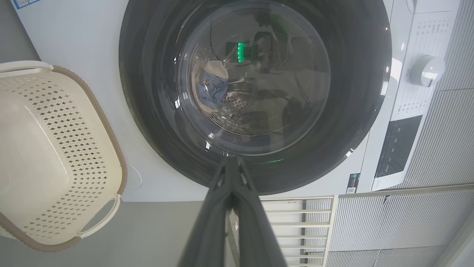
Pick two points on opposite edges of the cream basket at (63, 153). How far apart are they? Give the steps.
True span ≈ 31.9 cm
Opposite edges: (63, 68), (63, 249)
Apparent span = 249 − 68 = 181 px
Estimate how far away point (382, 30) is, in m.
0.269
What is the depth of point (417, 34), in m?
0.304
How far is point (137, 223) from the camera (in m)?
0.666
